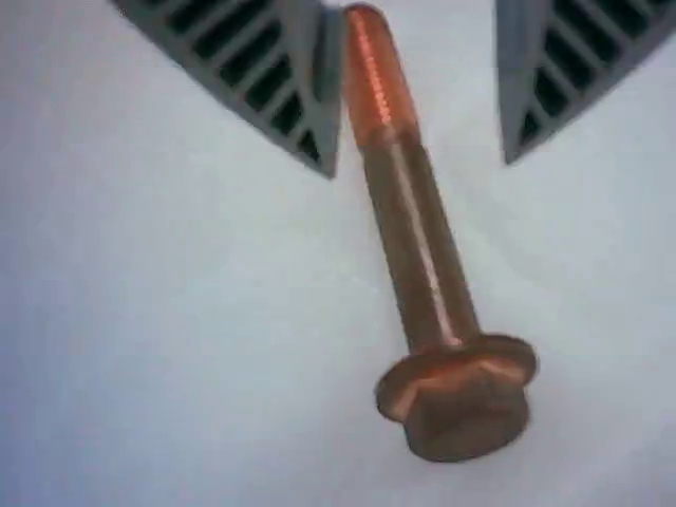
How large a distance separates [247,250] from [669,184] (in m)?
0.139

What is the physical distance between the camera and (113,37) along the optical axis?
13.3 centimetres

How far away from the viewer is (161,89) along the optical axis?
0.140 metres

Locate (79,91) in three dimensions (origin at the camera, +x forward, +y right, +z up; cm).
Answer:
(14.0, -7.2, 4.5)

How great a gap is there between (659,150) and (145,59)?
157 mm

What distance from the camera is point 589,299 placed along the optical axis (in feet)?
0.568

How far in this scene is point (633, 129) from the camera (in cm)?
14.7

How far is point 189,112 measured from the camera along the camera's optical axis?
0.468 ft

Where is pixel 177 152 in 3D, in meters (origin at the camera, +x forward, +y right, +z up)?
(0.148, -0.046, 0.029)

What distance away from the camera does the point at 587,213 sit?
0.159 metres

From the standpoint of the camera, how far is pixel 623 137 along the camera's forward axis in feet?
0.485

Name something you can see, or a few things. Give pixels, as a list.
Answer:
- bolt (417, 254)
- white sheet (138, 359)

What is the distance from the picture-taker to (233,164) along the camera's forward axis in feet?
0.493

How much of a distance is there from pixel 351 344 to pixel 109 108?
114 mm

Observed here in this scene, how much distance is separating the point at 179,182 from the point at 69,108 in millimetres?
37
